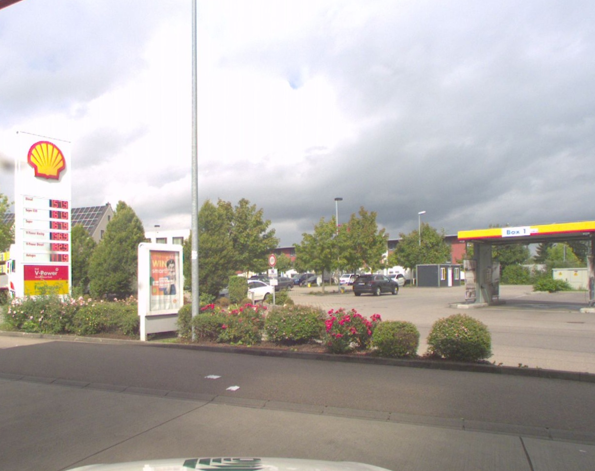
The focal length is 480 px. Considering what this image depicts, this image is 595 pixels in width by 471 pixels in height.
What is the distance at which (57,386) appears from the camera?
6.70 metres

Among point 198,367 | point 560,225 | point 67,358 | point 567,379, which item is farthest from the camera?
point 560,225

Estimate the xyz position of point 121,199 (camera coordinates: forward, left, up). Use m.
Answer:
(32.95, 12.75, 2.62)

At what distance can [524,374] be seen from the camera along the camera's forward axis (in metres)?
8.04

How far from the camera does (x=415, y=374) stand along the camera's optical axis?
7951mm

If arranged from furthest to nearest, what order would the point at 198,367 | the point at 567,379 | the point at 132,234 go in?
the point at 132,234, the point at 198,367, the point at 567,379

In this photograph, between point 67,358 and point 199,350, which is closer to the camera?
point 67,358

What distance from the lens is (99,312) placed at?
1305 centimetres

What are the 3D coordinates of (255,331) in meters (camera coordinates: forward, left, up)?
(10.56, 0.98, -2.13)

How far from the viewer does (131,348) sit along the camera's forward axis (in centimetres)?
1078

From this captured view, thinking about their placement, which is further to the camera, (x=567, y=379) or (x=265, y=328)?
(x=265, y=328)

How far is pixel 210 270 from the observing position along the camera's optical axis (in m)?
26.1

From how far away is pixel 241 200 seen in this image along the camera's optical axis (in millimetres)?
33309

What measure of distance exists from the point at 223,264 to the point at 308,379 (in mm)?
19601

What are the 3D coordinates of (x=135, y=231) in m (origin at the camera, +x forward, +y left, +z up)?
(32.02, 11.45, 0.34)

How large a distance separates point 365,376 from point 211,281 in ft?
63.1

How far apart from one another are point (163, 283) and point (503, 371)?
8.66 meters

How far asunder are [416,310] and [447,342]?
47.1ft

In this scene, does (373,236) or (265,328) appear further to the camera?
(373,236)

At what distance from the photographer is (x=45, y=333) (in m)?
13.0

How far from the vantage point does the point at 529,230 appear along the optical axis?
908 inches

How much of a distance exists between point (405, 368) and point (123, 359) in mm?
5458

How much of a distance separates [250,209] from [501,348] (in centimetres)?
2326
